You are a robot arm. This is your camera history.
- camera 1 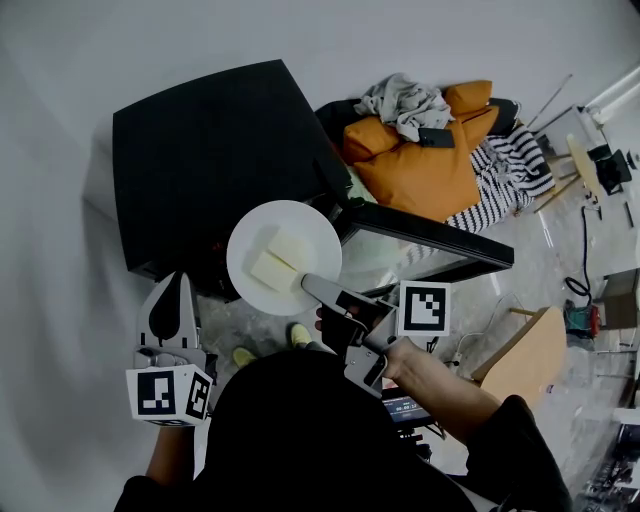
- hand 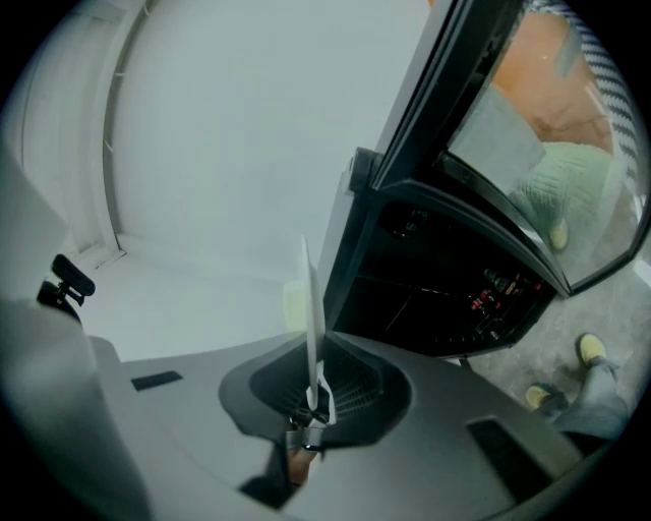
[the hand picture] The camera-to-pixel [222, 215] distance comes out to 25.0 inches.
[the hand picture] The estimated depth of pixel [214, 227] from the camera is 26.2 inches.
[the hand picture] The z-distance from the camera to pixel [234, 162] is 20.7 inches.
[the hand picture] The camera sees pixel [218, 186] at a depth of 22.5 inches.
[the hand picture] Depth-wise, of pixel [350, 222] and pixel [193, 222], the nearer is pixel [350, 222].
